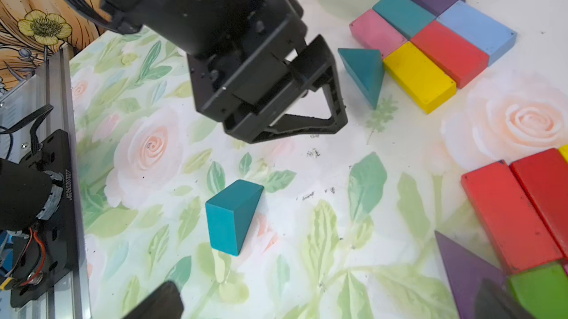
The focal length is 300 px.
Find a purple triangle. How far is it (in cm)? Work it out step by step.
Pixel: (463, 272)
Endpoints: (451, 290), (505, 274)
Size in pixels = √((505 − 451)² + (290 − 274)²) = 56 px
Actual size ≈ 2.9 cm
Distance from the camera = focal length × actual size / size in pixels = 300 × 2.9 / 56 = 15.5 cm
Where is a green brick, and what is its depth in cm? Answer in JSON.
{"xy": [555, 306], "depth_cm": 15.8}
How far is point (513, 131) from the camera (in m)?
0.218
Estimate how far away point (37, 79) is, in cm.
50.0
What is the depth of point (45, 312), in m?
0.287
